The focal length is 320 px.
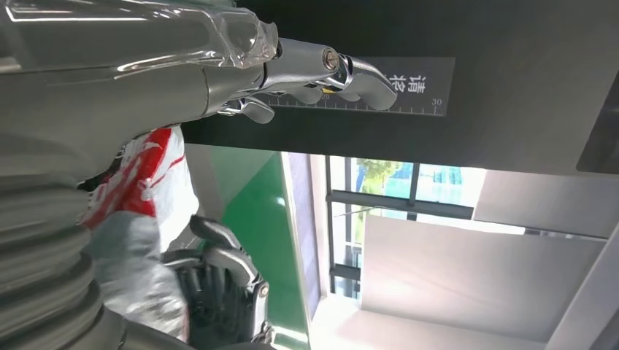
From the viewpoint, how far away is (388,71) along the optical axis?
0.25 m
